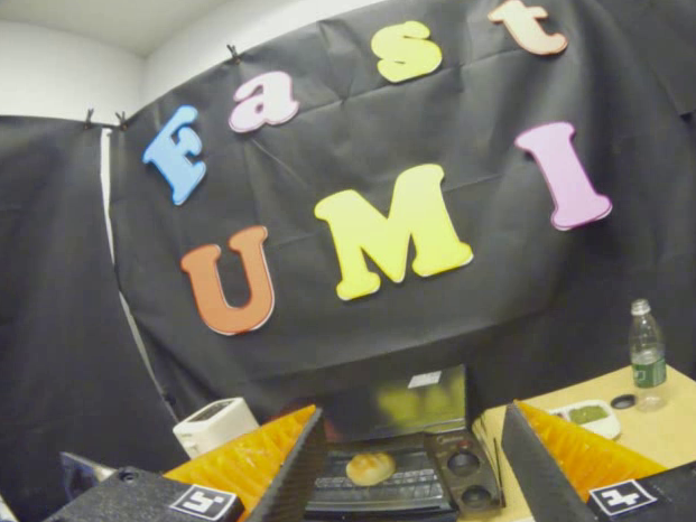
### Checking: how far is point (573, 72) from my camera right now?
70.2 cm

### How far away does point (550, 494) sit from the point where this was shot?
6.9 cm

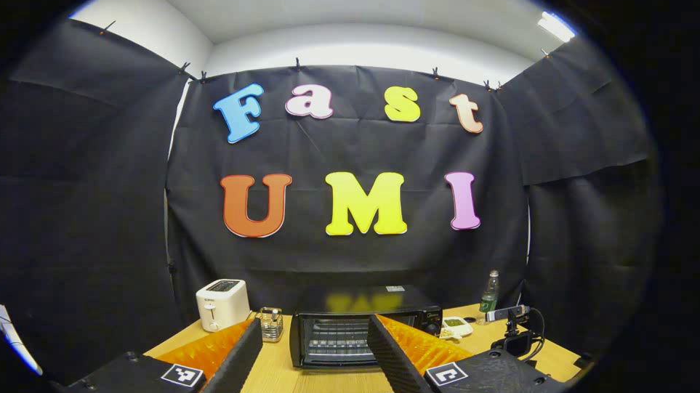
### Checking: how far is point (452, 143) from my camera right now?
102.3 cm

### How far away does point (320, 67) sit from the point where this was shot?
105.0 cm

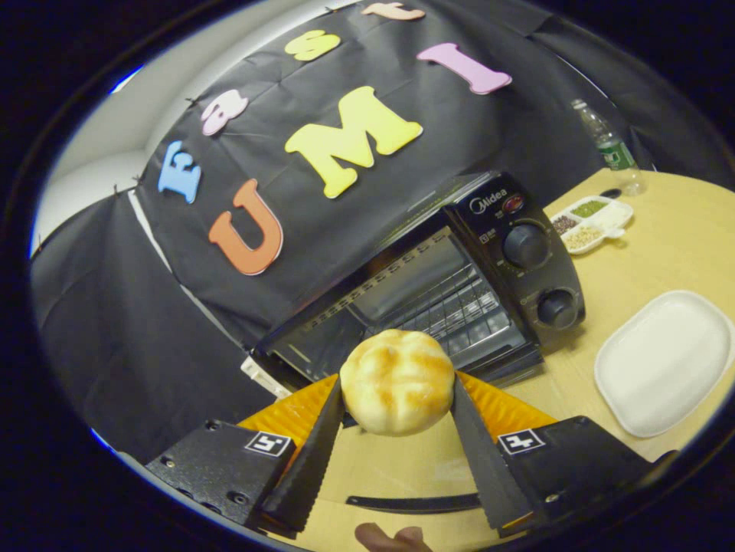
### Checking: how far is point (505, 396) from my camera right now?
9.3 cm

### How far away does point (288, 205) sit from the point where this was shot?
69.5 cm

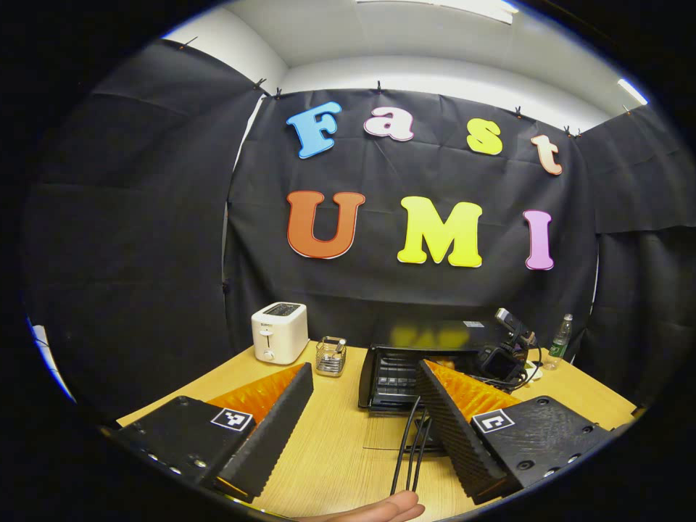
### Checking: how far is point (194, 162) from my camera right now?
62.9 cm

### How far away does point (417, 168) sit from the point where this was shot?
82.5 cm

